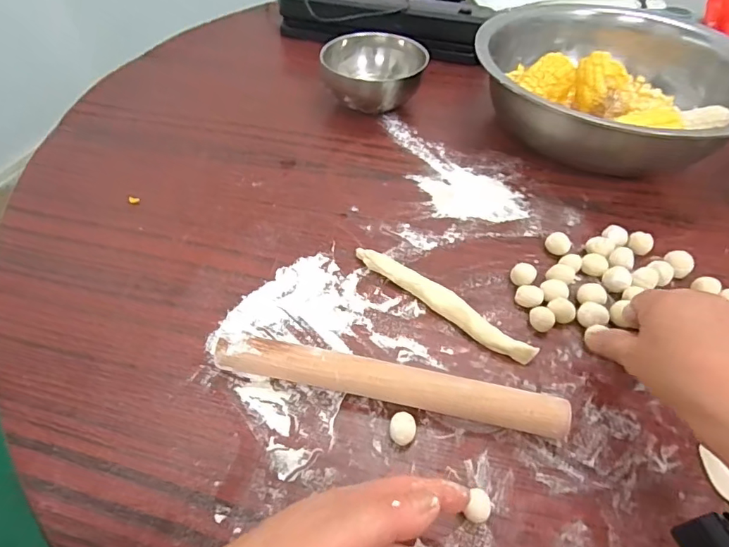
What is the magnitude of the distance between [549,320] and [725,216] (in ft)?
0.928

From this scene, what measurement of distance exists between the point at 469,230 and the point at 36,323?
15.97 inches

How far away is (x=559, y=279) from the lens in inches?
17.22

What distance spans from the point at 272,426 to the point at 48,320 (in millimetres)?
220

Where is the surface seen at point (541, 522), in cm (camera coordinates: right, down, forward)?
(11.3, 15.9, 31.1)

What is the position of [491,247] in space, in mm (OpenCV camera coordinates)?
(125, -26, 479)

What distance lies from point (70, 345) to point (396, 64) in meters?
0.517

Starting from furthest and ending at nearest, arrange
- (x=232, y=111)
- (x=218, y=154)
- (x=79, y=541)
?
(x=232, y=111) > (x=218, y=154) > (x=79, y=541)

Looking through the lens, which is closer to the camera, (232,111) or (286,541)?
(286,541)

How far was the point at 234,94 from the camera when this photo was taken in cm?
68.3

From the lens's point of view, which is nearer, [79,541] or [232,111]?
[79,541]

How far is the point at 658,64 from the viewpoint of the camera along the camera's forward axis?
62.4 cm

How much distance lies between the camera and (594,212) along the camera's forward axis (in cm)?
52.0

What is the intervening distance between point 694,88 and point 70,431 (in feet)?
2.409

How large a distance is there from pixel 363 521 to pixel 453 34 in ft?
2.398

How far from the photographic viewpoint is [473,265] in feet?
1.507

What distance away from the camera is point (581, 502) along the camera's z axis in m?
0.321

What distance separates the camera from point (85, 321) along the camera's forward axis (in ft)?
1.310

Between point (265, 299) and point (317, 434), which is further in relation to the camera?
point (265, 299)

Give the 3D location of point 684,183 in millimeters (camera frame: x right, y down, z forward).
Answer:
(363, -102, 567)

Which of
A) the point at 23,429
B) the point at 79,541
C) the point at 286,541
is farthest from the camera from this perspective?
the point at 23,429

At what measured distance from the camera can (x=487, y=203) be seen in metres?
0.519

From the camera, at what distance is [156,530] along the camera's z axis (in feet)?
0.957
